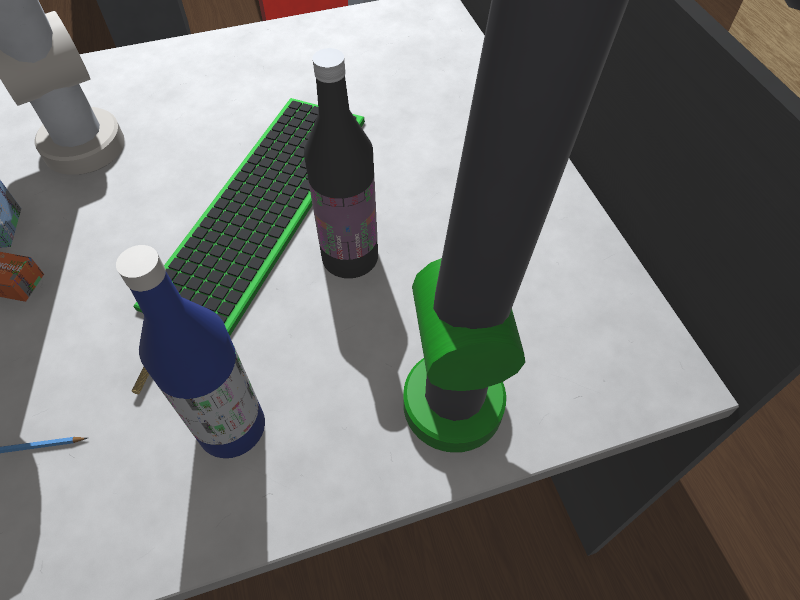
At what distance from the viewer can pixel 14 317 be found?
0.78 meters

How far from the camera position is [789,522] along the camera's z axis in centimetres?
133.9

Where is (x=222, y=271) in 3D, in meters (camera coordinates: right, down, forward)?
(-0.229, -0.037, 0.802)

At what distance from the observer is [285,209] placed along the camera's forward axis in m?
0.86

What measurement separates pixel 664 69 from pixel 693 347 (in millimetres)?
326

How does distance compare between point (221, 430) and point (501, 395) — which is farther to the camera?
point (501, 395)

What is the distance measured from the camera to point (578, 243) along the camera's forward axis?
0.85m

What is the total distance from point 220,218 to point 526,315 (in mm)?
432

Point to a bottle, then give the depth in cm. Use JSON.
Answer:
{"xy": [192, 359], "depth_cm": 51.8}

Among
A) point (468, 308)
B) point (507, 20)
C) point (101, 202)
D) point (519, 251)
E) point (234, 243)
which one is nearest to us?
point (507, 20)

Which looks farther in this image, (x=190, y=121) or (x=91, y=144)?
(x=190, y=121)

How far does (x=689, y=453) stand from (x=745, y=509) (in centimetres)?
68.2

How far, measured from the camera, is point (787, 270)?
593mm

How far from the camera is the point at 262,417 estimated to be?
0.69 m

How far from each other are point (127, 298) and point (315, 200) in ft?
0.95

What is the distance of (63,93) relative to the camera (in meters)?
0.84

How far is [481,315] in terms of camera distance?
19.49 inches

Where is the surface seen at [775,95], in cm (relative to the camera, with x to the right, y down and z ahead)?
(33.7, -18.3, 55.7)
